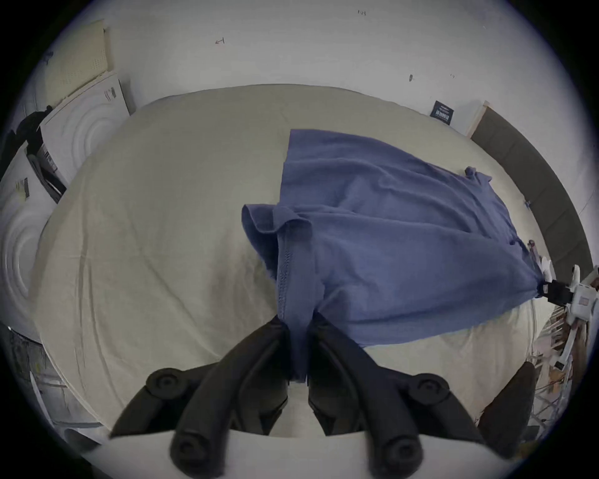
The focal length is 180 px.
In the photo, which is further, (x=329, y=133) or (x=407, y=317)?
(x=329, y=133)

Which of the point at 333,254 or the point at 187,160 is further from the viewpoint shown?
the point at 187,160

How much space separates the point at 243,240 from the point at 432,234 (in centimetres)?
24.2

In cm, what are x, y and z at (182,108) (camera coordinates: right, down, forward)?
(-40.2, -45.1, 40.6)

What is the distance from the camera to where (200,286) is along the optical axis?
15.2cm

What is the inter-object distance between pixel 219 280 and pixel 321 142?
253 mm

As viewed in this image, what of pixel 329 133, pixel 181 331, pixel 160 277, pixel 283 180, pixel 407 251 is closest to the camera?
pixel 181 331

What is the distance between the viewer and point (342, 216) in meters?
0.195

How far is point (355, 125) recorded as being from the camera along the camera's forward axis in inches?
13.93

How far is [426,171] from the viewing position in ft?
0.866

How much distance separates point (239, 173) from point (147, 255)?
16.4 centimetres

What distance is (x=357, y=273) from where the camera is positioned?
0.174 metres

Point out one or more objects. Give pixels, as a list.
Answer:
- stitched hem (284, 275)

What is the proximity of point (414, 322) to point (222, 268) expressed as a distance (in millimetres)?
215

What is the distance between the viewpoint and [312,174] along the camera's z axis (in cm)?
22.9

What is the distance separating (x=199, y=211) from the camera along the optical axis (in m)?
0.193

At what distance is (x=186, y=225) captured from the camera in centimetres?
18.3

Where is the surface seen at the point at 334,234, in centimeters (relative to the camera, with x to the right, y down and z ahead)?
(3.8, -0.6, 19.0)
